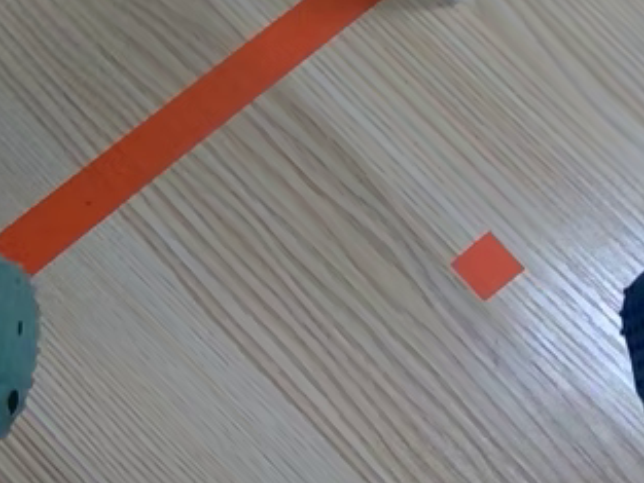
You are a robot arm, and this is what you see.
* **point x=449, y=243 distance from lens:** 29.6 centimeters
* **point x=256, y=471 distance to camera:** 27.5 centimeters
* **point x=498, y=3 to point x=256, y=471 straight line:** 20.5 centimeters
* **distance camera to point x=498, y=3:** 32.4 centimeters
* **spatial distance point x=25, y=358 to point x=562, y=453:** 20.9 centimeters
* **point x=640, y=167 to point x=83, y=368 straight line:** 21.9 centimeters
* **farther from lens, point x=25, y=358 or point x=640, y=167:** point x=640, y=167
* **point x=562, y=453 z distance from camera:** 27.4 centimeters
